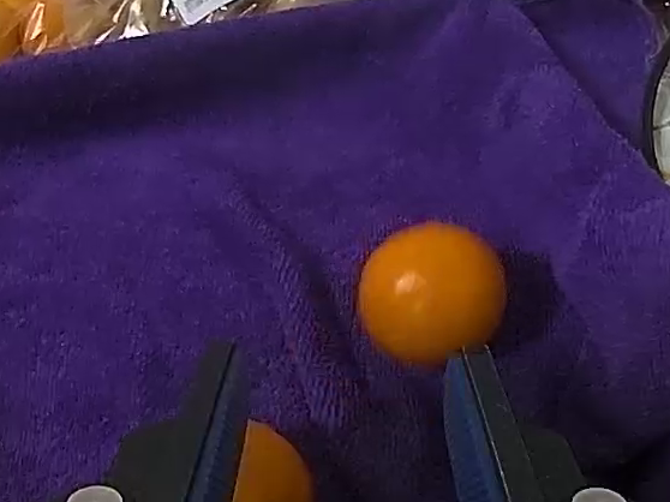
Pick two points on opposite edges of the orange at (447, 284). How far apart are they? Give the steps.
Real span ≈ 3.2 cm
Endpoints: (361, 324), (498, 261)
Apparent span = √((498 − 361)² + (324 − 261)²) = 151 px
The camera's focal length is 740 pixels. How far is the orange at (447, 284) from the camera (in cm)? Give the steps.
Depth = focal length × real span ÷ apparent span = 740 × 3.2 ÷ 151 = 15.7 cm
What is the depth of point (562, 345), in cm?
15.1
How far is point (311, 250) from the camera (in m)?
0.190
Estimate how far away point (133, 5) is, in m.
0.267
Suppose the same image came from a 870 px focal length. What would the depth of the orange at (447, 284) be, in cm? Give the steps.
Depth = focal length × real span ÷ apparent span = 870 × 3.2 ÷ 151 = 18.4 cm
